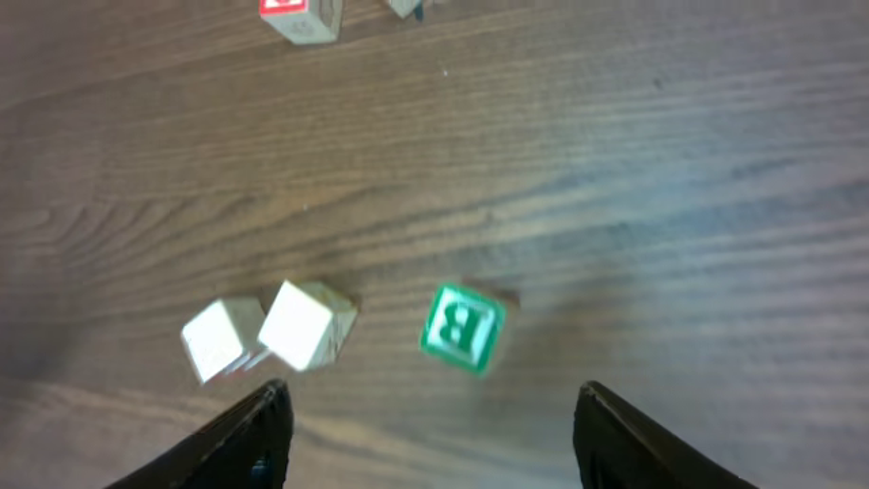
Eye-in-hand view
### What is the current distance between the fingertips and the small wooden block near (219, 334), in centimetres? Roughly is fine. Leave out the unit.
16

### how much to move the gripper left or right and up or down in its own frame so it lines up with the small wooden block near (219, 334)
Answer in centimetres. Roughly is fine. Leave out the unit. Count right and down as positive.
(-10, 6)

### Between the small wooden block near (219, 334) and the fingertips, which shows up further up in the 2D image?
the small wooden block near (219, 334)

